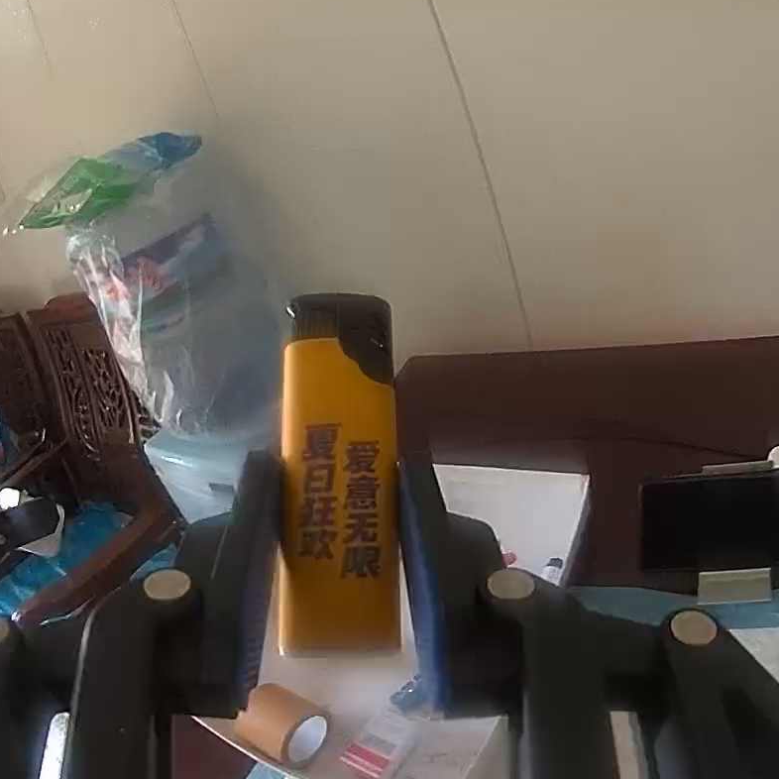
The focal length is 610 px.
Input: What's the distance to the tape roll located at x=283, y=723 from the camera position (inches)? Reply in plain English.
Output: Along the camera's viewing axis, the tape roll located at x=283, y=723 is 12.9 inches out.
Input: What does the yellow lighter located at x=337, y=481 measure across (inches)? Reply in plain English.
Output: The real width of the yellow lighter located at x=337, y=481 is roughly 0.8 inches.
Input: What distance separates the yellow lighter located at x=337, y=481 from the camera (inches)? Reply in plain English.
Output: The yellow lighter located at x=337, y=481 has a depth from the camera of 4.4 inches.
